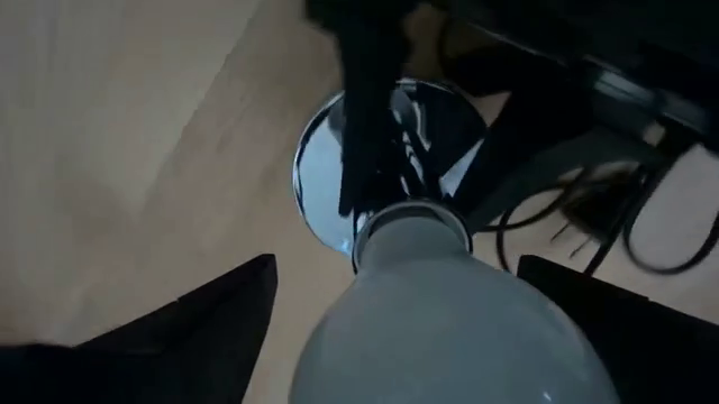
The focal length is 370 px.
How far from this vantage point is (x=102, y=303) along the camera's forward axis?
9.20 inches

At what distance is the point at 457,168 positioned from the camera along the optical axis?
0.17 m

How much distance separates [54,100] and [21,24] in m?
0.04

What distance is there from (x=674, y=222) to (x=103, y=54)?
373mm

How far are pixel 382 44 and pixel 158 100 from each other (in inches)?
5.17

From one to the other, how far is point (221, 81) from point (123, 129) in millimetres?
60

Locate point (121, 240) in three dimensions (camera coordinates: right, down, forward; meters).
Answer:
(-0.144, 0.023, 0.218)

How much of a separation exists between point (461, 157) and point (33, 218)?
0.792 feet

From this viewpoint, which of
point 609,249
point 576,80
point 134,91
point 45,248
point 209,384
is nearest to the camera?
point 209,384

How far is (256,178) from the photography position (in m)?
0.21

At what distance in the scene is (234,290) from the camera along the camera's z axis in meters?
0.08

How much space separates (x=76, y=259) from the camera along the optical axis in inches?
8.66

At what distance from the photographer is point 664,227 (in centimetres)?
25.7

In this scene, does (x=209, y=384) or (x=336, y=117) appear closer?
(x=209, y=384)

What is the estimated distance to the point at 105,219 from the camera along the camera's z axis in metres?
0.21

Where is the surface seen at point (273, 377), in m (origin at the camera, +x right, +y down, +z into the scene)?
(-0.065, 0.134, 0.275)

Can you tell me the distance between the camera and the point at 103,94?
7.24 inches

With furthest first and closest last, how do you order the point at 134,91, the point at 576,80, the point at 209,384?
the point at 134,91, the point at 576,80, the point at 209,384

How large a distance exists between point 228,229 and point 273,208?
3.2 centimetres

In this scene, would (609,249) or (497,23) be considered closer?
(497,23)

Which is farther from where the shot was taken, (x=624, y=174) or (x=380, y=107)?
(x=624, y=174)

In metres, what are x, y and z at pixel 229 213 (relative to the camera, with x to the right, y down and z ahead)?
(-0.078, 0.007, 0.218)

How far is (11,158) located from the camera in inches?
7.56
